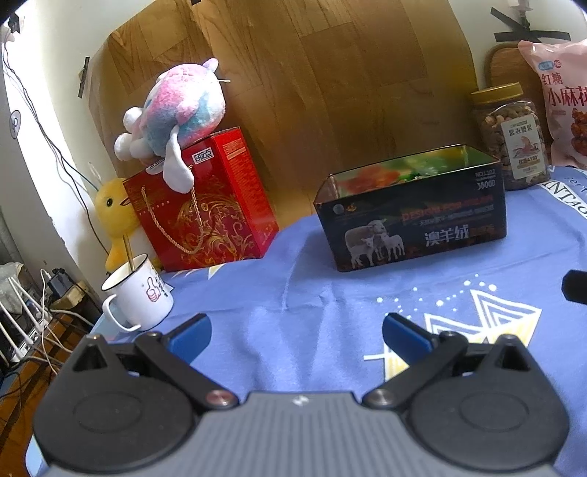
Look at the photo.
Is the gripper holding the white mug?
No, the mug is standing on the cloth off to the left.
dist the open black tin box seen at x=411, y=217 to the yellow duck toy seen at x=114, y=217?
approx. 484 millimetres
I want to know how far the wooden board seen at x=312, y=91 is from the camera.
approx. 386 millimetres
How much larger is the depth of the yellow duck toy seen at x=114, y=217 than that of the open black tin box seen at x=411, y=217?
approx. 165 millimetres
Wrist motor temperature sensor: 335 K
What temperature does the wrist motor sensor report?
335 K
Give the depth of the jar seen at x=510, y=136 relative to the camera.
approx. 275 millimetres
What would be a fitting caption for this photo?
A robot gripper reaches over a blue cloth set with boxes, a mug, a jar and plush toys.
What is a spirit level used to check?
It is used to check whether a surface is horizontal or vertical.
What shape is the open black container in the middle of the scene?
It is rectangular, like a shallow box.
